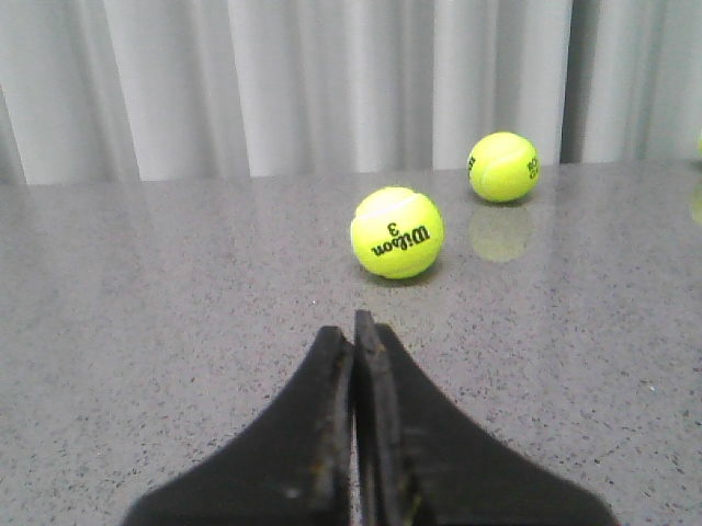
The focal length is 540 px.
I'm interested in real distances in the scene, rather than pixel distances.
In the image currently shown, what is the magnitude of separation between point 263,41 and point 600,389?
0.529 meters

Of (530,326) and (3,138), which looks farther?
(3,138)

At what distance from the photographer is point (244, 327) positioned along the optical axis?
1.231 ft

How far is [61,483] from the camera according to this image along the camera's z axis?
0.261m

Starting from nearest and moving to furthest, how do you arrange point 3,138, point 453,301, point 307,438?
point 307,438, point 453,301, point 3,138

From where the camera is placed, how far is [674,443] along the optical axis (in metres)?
0.247

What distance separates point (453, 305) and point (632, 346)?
111mm

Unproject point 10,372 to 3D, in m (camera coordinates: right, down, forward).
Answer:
(-0.223, 0.087, 0.354)

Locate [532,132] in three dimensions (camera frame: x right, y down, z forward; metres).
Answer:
(0.215, -0.127, 0.645)

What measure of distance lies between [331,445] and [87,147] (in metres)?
0.769

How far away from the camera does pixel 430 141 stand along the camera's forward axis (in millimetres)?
671

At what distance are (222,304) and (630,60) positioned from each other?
20.46 inches

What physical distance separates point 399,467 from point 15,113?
0.794 meters

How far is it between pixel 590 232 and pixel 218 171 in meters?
0.478

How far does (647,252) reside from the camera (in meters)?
0.420

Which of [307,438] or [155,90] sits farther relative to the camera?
[155,90]

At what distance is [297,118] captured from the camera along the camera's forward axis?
68.3cm

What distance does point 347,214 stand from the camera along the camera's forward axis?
1.850 ft

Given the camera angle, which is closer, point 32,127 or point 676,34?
point 676,34

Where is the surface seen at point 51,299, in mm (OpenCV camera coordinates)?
(-247, 50, 445)

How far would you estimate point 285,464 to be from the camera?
0.066 meters

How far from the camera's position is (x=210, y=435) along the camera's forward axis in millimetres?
281

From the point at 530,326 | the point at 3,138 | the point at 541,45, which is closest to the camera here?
the point at 530,326
